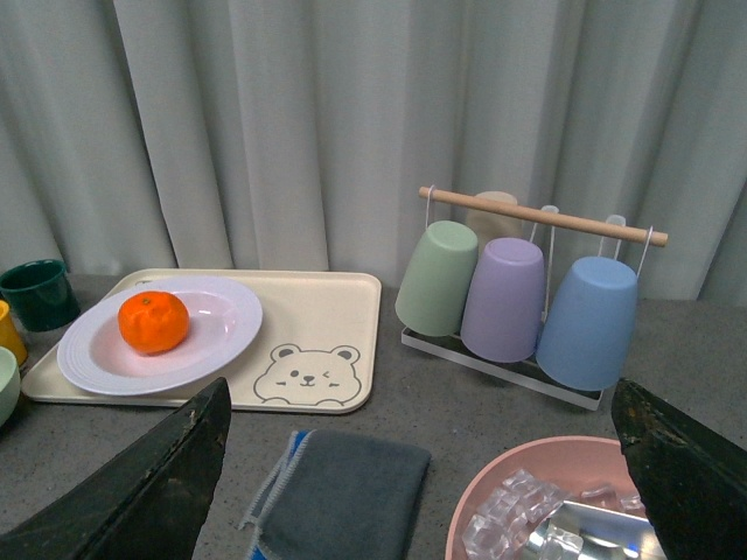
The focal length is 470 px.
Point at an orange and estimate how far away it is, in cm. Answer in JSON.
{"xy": [154, 317], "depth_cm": 52.4}
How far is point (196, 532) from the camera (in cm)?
8.4
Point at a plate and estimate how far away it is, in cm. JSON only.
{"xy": [97, 361], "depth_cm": 50.8}
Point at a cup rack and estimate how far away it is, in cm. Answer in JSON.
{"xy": [525, 373], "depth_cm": 49.8}
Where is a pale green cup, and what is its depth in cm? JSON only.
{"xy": [434, 288], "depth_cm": 47.2}
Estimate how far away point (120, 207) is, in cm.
65.6
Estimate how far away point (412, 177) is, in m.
0.592
